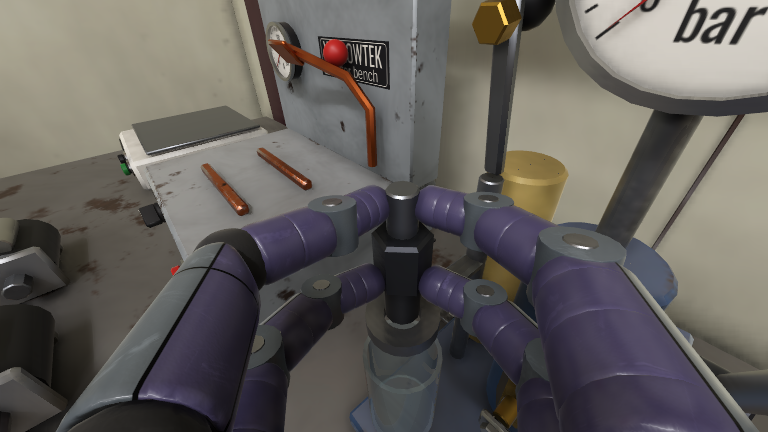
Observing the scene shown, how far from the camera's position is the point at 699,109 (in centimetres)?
10.1

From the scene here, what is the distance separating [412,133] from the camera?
1.233 feet

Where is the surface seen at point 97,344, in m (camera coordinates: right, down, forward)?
(-0.344, 0.154, 0.356)

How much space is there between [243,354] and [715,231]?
43.6 centimetres

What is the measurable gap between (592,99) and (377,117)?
0.257 m

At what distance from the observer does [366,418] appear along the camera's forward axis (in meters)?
0.265

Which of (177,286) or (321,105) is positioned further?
(321,105)

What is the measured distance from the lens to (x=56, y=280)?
0.421 m

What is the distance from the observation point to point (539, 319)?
0.228 ft

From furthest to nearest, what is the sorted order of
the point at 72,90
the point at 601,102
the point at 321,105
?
the point at 72,90 > the point at 321,105 > the point at 601,102

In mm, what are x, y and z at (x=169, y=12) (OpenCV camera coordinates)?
(-633, -600, 874)

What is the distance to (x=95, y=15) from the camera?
0.784 m

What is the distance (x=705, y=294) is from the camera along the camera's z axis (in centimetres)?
32.6

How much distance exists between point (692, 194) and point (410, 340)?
33.9 cm

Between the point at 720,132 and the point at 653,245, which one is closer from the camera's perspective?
the point at 720,132

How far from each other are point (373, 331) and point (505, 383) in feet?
0.330

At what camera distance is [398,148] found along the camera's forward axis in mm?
406

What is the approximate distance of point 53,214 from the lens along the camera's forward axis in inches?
23.43

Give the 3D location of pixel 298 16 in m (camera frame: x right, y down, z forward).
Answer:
(-0.133, -0.310, 0.460)

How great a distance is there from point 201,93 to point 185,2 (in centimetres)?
25.5

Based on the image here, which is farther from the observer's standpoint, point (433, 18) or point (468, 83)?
point (468, 83)

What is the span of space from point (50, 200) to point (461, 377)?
89.3 centimetres

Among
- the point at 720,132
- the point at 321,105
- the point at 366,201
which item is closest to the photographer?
the point at 366,201
